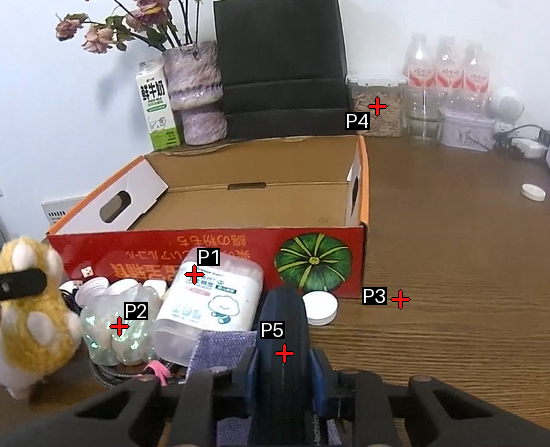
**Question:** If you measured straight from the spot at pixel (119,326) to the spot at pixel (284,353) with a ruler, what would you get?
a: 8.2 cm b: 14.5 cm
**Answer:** b

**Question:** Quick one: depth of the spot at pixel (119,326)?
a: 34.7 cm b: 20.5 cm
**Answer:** b

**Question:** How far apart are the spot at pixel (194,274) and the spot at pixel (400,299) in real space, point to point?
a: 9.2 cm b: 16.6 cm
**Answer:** b

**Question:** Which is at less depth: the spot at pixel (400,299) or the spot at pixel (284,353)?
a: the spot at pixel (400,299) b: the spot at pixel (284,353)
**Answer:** b

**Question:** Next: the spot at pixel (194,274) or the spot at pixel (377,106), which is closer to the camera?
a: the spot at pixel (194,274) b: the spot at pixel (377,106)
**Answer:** a

